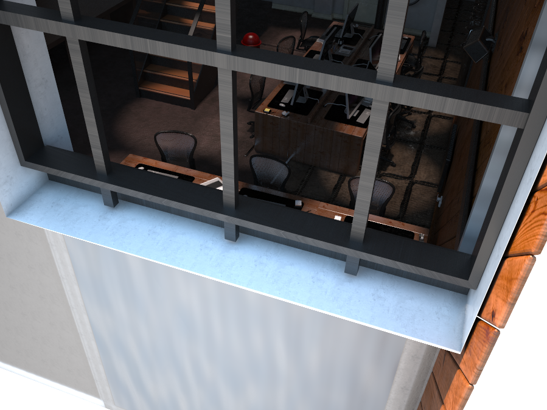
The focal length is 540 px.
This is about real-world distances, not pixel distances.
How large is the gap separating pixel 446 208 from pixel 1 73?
492cm

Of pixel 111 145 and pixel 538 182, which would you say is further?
pixel 111 145

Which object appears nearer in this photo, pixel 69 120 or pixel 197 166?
pixel 197 166

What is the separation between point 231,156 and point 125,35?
2.13ft

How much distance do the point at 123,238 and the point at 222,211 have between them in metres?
0.58

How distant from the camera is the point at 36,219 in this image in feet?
9.31

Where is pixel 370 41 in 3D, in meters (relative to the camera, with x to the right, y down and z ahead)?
(1.93, -3.25, 10.65)

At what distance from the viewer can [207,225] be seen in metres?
2.84

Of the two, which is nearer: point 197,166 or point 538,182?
point 538,182

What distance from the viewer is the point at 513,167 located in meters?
1.88

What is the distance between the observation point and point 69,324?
460 centimetres

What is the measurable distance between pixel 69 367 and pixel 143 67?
6.40 meters

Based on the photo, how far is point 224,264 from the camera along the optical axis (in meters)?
2.63

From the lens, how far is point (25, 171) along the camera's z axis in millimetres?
2898

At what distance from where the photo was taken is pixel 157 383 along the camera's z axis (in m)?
4.70

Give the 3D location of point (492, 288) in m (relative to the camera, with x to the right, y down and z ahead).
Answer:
(0.82, 0.31, 2.01)

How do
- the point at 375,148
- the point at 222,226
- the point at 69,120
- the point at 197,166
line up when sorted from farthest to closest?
1. the point at 69,120
2. the point at 197,166
3. the point at 222,226
4. the point at 375,148

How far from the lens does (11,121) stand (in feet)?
8.75

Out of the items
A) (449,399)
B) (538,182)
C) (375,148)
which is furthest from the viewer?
(449,399)

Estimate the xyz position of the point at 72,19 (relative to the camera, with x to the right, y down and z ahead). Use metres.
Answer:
(-0.82, -0.76, 2.23)

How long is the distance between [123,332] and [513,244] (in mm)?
3362

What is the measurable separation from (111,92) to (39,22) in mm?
8367

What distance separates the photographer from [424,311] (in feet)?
8.02
